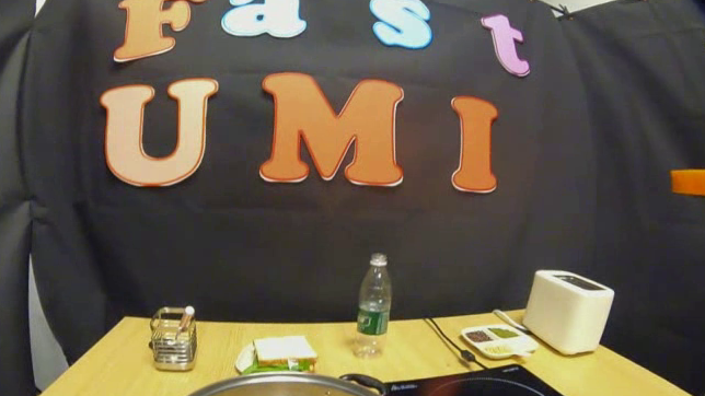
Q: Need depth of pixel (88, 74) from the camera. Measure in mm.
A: 712 millimetres
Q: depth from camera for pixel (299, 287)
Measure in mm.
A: 839 millimetres
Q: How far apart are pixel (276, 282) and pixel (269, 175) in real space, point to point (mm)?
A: 302 millimetres
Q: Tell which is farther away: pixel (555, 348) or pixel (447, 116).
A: pixel (447, 116)
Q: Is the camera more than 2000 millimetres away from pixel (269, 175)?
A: no
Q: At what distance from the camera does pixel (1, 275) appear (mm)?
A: 495 millimetres
